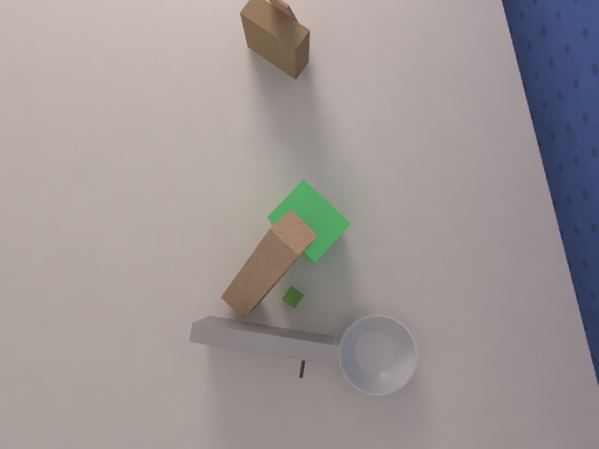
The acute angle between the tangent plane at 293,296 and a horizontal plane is 0°.
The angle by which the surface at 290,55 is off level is 90°.
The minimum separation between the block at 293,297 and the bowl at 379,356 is 3.3 inches.
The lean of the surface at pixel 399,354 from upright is 48°.
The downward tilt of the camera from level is 84°.
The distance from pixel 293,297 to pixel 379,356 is 6.5 inches.
